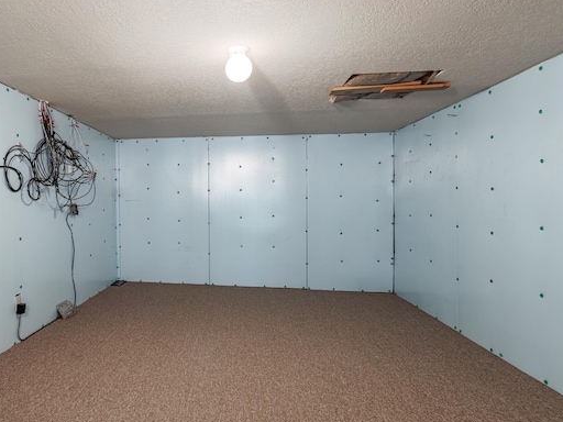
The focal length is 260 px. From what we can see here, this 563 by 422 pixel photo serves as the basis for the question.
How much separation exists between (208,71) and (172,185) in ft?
6.95

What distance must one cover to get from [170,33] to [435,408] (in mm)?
2367

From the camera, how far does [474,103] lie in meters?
2.16

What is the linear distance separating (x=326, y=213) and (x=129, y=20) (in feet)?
9.13

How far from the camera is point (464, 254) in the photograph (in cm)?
230

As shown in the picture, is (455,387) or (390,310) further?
(390,310)

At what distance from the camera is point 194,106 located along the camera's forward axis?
7.31 ft

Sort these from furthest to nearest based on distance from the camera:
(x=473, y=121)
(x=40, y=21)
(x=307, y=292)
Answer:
(x=307, y=292) > (x=473, y=121) > (x=40, y=21)

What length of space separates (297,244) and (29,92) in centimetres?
301

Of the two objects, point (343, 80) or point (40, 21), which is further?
point (343, 80)

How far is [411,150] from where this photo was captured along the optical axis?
119 inches

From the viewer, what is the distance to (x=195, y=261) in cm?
344

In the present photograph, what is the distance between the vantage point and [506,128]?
6.34ft

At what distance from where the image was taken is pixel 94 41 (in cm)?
123

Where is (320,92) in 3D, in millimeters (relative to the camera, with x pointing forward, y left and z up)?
(2047, -286, 919)

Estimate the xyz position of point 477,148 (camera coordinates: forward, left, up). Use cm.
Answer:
(216, -149, 48)

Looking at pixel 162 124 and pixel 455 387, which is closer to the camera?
pixel 455 387

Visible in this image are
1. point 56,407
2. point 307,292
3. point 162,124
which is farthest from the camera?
point 307,292

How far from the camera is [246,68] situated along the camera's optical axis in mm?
1338

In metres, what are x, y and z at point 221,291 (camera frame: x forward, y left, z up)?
(3.20, 0.77, -1.00)

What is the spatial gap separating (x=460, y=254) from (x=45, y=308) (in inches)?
141

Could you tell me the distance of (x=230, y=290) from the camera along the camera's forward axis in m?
3.26

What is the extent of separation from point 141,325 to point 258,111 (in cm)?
223
